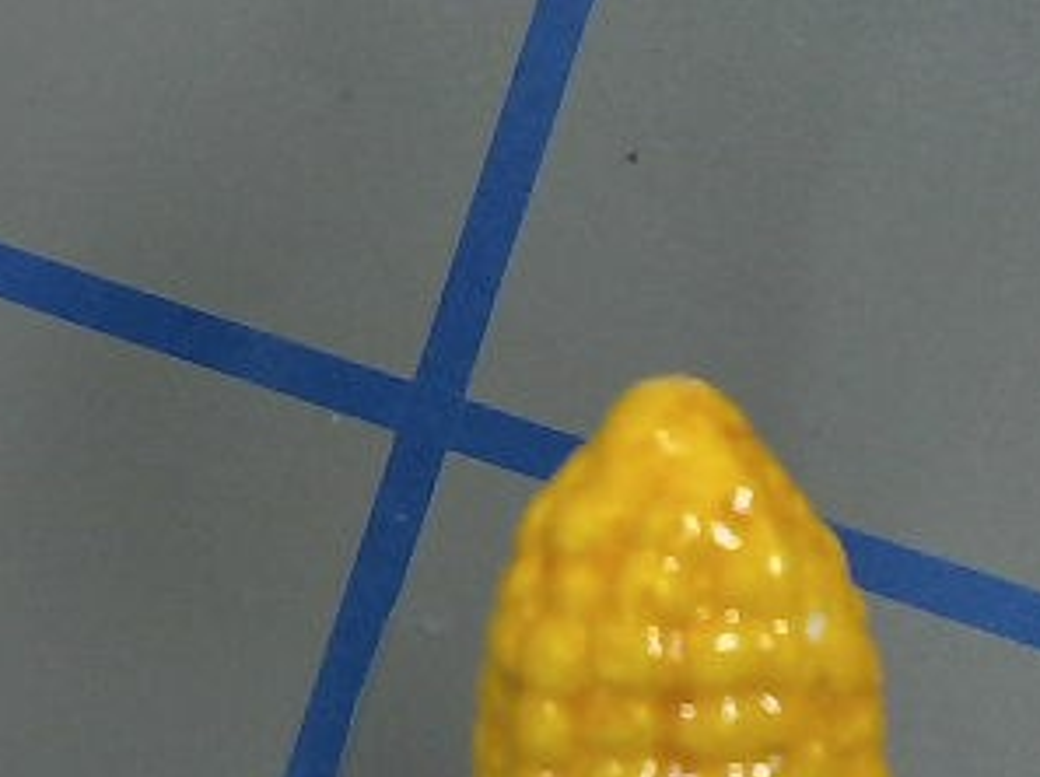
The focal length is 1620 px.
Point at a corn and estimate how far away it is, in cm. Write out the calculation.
Pixel: (681, 729)
Edge pixels: (477, 719), (880, 719)
Apparent size = 880 - 477 = 403 px
Real size ≈ 3.3 cm
Distance = focal length * real size / apparent size = 1620 * 3.3 / 403 = 13.3 cm
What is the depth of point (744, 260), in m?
0.299
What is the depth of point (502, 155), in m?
0.302
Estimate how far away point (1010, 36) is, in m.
0.294
